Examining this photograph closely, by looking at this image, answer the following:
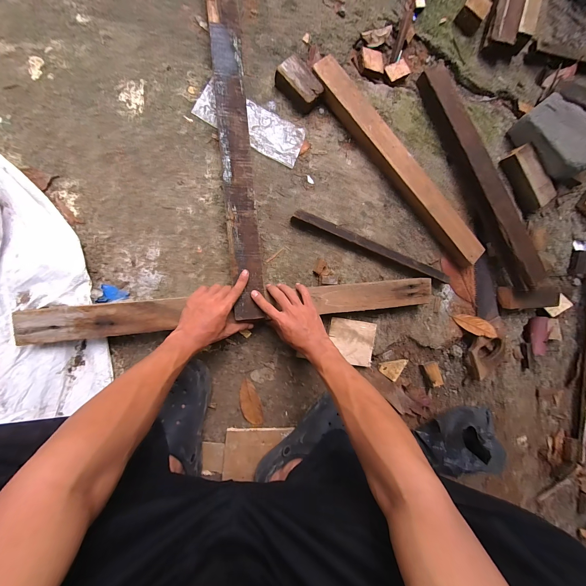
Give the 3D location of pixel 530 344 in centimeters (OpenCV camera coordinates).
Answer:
(62.0, 13.5, 68.4)

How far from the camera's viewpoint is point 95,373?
0.505 meters

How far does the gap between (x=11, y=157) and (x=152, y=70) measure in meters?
0.319

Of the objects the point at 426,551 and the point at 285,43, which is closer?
the point at 426,551

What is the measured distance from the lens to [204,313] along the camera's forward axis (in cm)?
46.1

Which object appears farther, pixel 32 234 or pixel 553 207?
pixel 553 207

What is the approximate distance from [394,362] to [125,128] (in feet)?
2.557

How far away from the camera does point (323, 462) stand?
481 mm

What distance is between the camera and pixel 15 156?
49.5 centimetres

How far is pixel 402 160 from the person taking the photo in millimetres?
588

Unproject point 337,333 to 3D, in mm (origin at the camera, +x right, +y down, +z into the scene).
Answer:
(101, 91, 590)

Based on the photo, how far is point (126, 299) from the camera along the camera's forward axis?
1.715 ft

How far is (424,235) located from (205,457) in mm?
713

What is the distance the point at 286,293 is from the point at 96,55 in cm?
60.8

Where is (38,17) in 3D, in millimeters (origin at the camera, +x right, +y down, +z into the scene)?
(-496, -537, 509)

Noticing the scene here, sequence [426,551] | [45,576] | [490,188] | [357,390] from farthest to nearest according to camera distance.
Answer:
[490,188], [357,390], [426,551], [45,576]

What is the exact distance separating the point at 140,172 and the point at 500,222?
0.795 m

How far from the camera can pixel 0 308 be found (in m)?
0.465

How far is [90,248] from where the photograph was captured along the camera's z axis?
1.697 feet

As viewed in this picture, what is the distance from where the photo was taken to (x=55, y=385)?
1.600 feet

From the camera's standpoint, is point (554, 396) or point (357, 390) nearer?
point (357, 390)

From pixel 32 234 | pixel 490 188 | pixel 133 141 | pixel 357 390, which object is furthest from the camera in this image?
pixel 490 188

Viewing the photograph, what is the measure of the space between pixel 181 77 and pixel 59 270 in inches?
18.11
